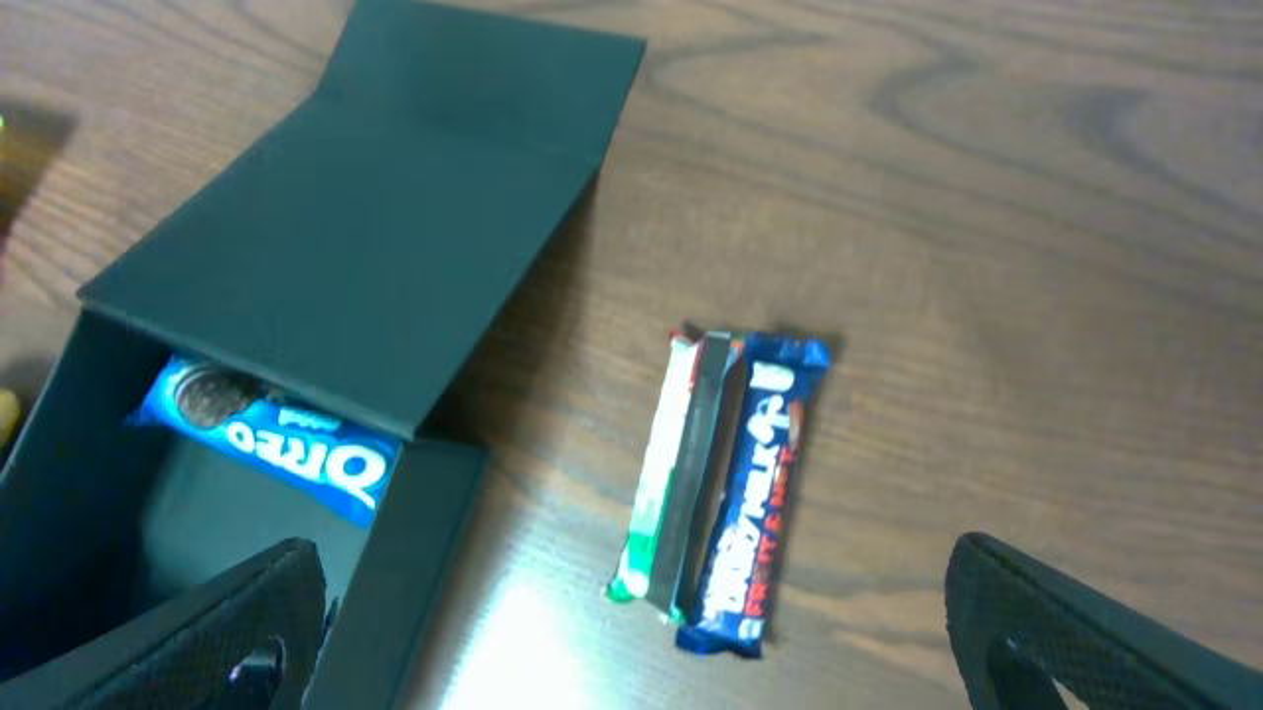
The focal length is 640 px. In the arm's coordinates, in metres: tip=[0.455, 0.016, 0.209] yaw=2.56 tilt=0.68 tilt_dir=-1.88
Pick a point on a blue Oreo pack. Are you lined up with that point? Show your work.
Blue Oreo pack: at (330, 456)
Going straight down, the gripper lands at: (719, 526)
Gap right in the picture ≈ -0.186 m
Gap up in the picture ≈ 0.030 m
Picture right, in the arm's axes = (cos(yaw), sin(yaw)) = (cos(2.56), sin(2.56)) = (-0.836, 0.549)
Picture up, in the arm's axes = (-sin(yaw), cos(yaw)) = (-0.549, -0.836)
Move = gap right * picture right + gap up * picture up = -0.186 * (-0.836, 0.549) + 0.030 * (-0.549, -0.836) = (0.139, -0.127) m
New position = tip + move = (0.455, 0.016) + (0.139, -0.127) = (0.594, -0.111) m
Length of the move = sqrt(0.139^2 + (-0.127)^2) = 0.188 m
Lined up (within 0.02 m)? 0.188 >= 0.02, so no
